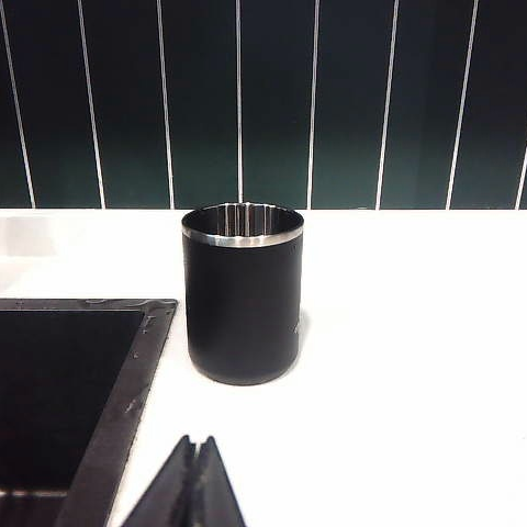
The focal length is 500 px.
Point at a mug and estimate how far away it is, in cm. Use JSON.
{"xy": [242, 292], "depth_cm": 32.1}
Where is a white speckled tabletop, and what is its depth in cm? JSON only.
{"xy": [441, 351], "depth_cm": 39.0}
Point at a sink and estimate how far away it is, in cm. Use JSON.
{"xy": [3, 396], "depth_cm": 47.0}
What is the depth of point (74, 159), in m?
0.544
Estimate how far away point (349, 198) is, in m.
0.559
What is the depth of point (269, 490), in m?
0.264
